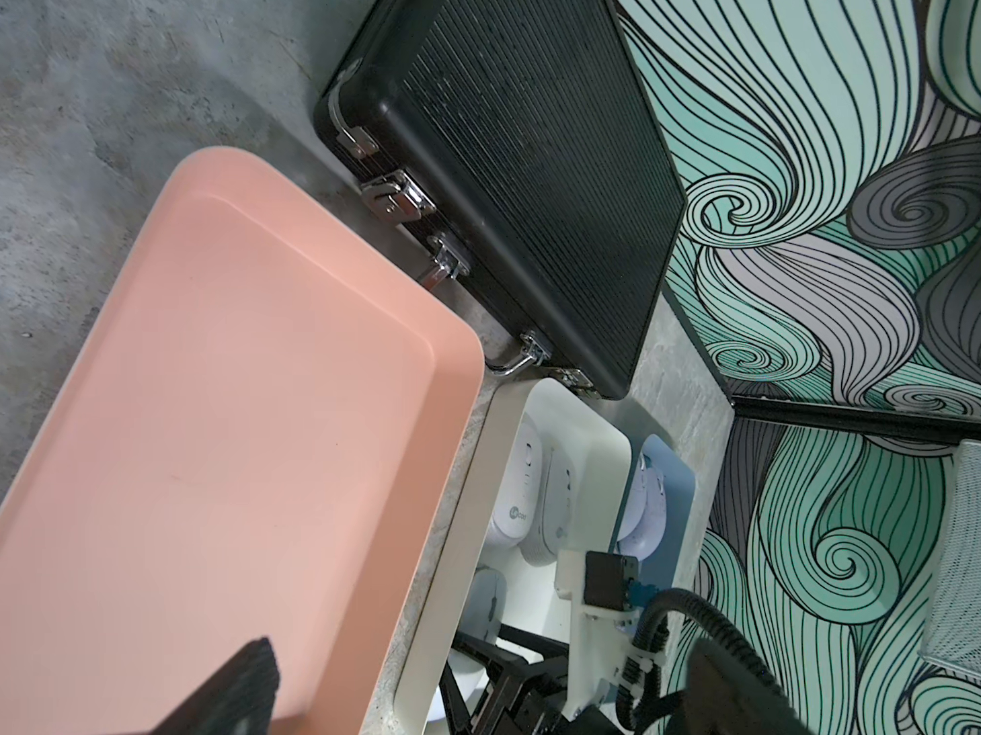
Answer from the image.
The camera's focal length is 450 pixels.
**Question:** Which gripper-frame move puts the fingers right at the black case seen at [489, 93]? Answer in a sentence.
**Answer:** To land the fingertips on the black case seen at [489, 93], translate the gripper 0.6 cm right, 11.6 cm up and 22.6 cm forward.

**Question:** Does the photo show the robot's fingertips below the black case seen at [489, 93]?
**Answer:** Yes.

